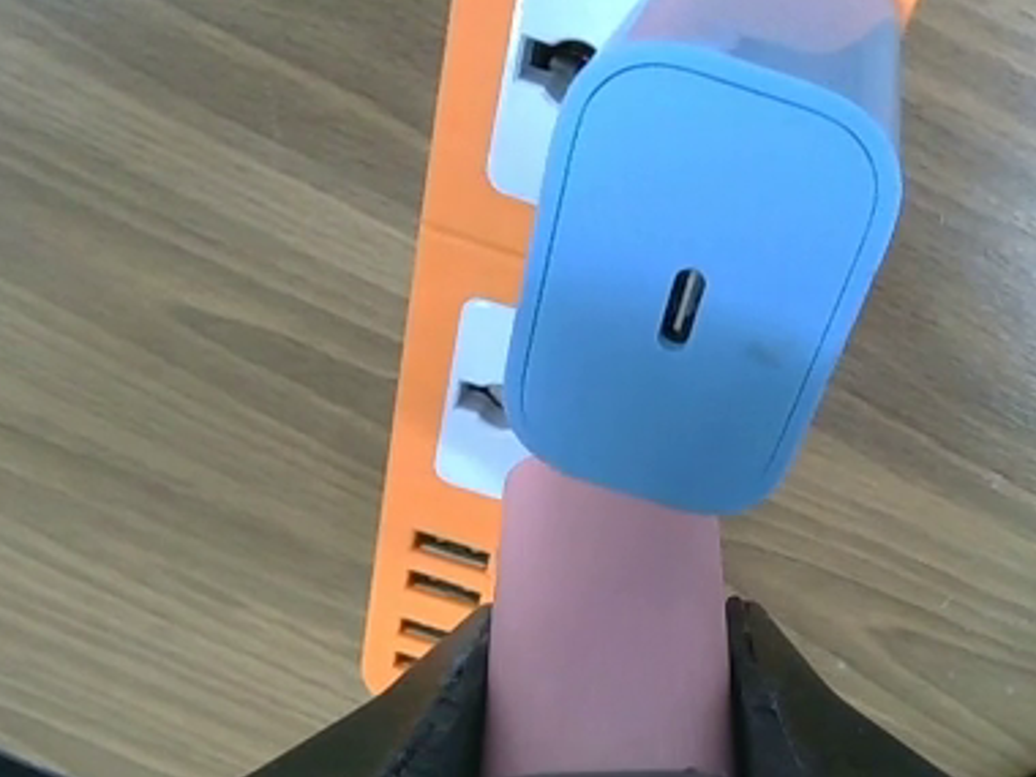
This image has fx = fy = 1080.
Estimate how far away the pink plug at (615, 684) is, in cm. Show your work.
Actual size ≈ 2.6 cm
Edges: (489, 684), (729, 684)
Size in pixels = 729 − 489 = 240 px
Depth = focal length × actual size / size in pixels = 1080 × 2.6 / 240 = 11.7 cm
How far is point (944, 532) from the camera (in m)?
0.193
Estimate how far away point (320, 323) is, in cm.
18.8
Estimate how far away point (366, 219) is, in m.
0.174
